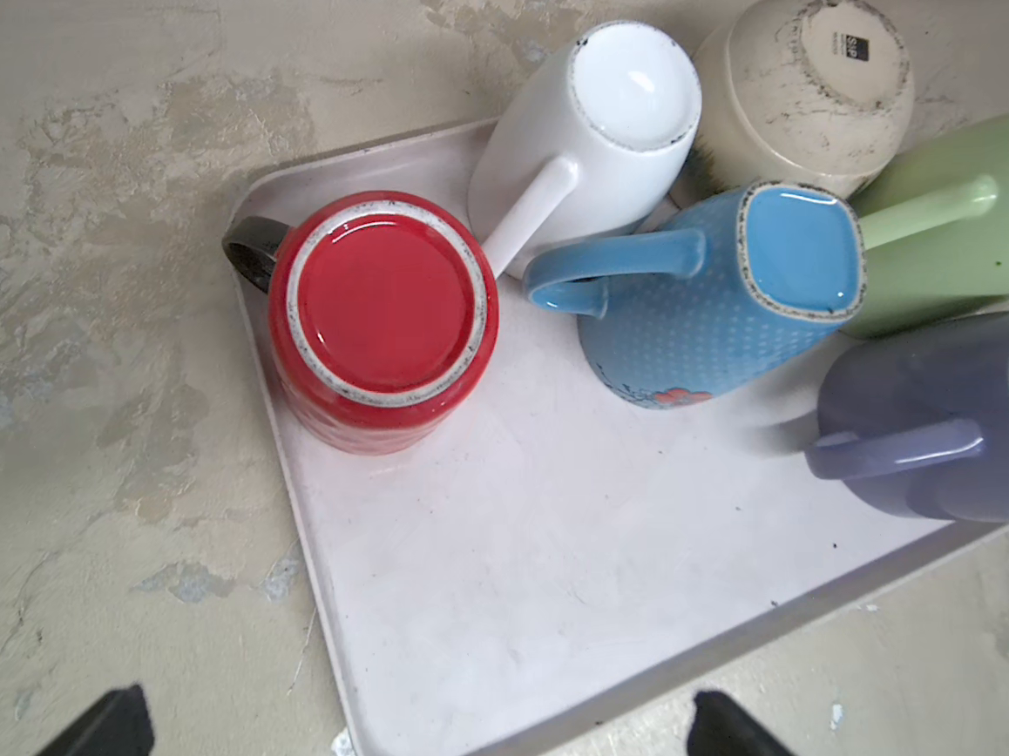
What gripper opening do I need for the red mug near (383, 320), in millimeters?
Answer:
about 79 mm
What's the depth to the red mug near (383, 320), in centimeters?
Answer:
about 19.0 cm
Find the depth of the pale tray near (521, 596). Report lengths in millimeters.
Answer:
about 264 mm
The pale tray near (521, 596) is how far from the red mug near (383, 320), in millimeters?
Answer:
about 148 mm
